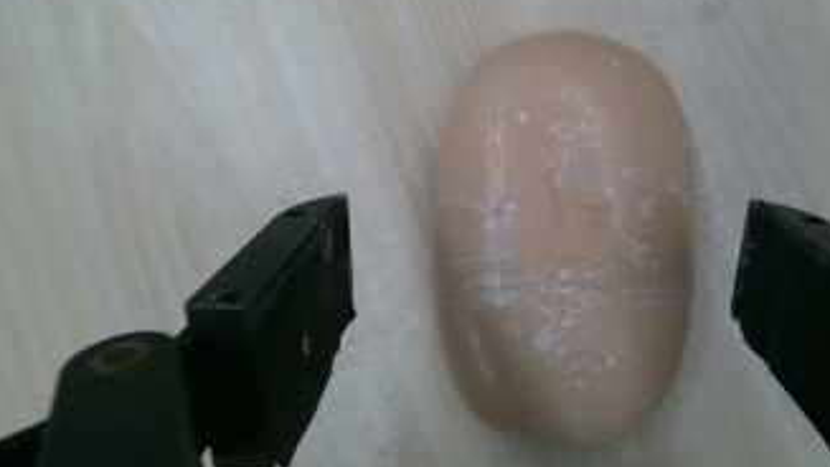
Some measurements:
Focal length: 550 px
How far does the soap bar located at <562, 181> extend at its longest?
Answer:
Roughly 9.0 centimetres
How far should the jaws open to grab the soap bar located at <562, 181>?
Answer:
Roughly 5.6 centimetres
Say the depth of the soap bar located at <562, 181>.
Answer:
Roughly 11.6 centimetres
